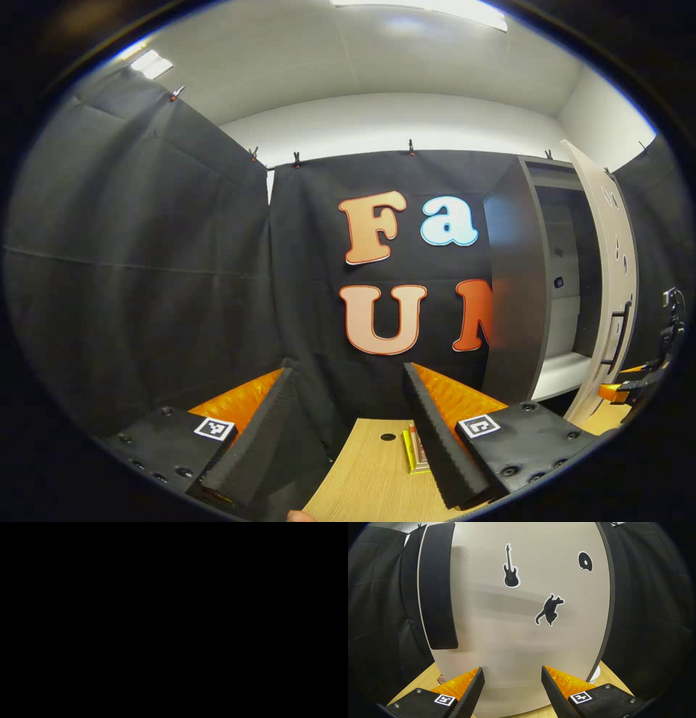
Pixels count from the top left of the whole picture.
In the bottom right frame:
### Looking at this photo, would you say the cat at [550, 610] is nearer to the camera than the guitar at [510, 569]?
no

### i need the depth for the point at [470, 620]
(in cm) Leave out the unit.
13.0

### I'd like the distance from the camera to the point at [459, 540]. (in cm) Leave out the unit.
9.5

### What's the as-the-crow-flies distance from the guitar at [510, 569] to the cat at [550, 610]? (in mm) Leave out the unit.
76

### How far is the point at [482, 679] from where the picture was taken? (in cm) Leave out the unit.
14.0

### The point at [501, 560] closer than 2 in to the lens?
no

